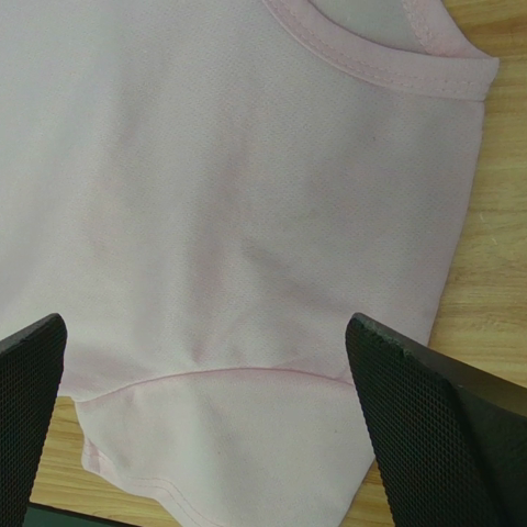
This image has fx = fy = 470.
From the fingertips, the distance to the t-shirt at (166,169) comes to 0.10 m.
